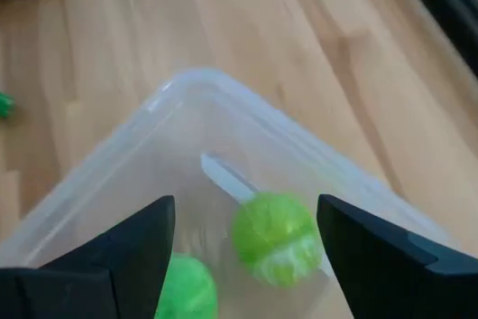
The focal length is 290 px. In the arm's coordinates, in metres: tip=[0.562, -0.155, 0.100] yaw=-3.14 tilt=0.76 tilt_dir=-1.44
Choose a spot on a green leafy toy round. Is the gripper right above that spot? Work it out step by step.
Green leafy toy round: pixel (277, 243)
Where the gripper would land: (252, 230)
Gap right in the picture ≈ 0.013 m
Gap up in the picture ≈ -0.008 m
Picture right, in the arm's axes = (cos(yaw), sin(yaw)) = (cos(-3.14), sin(-3.14)) = (-1.000, -0.002)
Picture up, in the arm's axes = (-sin(yaw), cos(yaw)) = (0.002, -1.000)
Move = gap right * picture right + gap up * picture up = 0.013 * (-1.000, -0.002) + (-0.008) * (0.002, -1.000) = (-0.013, 0.008) m
Target = tip + move = (0.562, -0.155) + (-0.013, 0.008) = (0.549, -0.147) m
Length of the move = sqrt((-0.013)^2 + 0.008^2) = 0.015 m
Lined up (within 0.02 m)? 0.015 < 0.02, so yes
